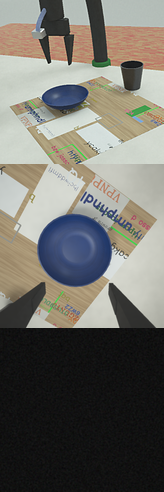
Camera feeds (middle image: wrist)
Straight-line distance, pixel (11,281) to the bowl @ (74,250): 20.3 centimeters.
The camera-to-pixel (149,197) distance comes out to 23.7 centimeters.
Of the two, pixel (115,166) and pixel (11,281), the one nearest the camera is pixel (115,166).
